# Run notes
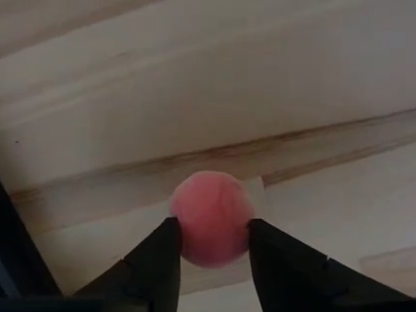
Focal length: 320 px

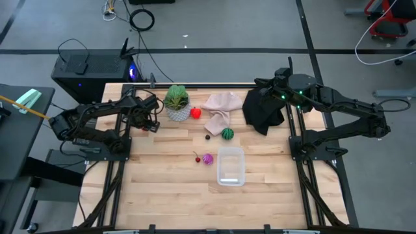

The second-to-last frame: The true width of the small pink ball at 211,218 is 24 mm.
